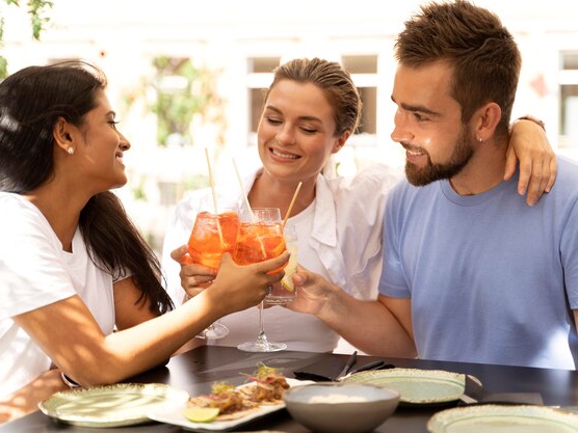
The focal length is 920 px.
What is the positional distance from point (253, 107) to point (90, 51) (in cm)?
263

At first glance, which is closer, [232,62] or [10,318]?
[10,318]

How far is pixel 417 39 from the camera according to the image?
9.37ft

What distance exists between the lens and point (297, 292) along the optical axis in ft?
9.43

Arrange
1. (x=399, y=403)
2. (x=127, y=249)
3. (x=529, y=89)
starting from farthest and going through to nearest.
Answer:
(x=529, y=89) → (x=127, y=249) → (x=399, y=403)

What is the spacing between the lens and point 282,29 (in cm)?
1358

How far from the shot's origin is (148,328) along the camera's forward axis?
2.31 m

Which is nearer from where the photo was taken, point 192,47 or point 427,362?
point 427,362

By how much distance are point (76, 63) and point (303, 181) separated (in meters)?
0.92

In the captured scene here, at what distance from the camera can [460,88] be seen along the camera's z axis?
9.38 feet

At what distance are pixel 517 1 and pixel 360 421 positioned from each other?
1198cm

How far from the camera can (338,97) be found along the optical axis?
10.8ft

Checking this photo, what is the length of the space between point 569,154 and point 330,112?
10390mm

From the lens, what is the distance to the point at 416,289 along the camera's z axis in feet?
9.85

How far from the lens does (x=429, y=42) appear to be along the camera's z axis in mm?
2849

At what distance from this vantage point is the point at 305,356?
8.31ft

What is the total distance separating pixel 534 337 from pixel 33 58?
12696mm

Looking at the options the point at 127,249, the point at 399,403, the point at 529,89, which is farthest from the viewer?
the point at 529,89

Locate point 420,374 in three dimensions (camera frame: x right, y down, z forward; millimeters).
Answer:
(311, 374, 2184)

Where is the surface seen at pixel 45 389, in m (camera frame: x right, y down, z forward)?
(-0.63, 0.45, 2.38)

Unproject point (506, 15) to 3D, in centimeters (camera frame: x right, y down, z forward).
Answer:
(303, -281, 1286)

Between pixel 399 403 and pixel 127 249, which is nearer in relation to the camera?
pixel 399 403

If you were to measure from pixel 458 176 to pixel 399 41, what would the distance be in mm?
467
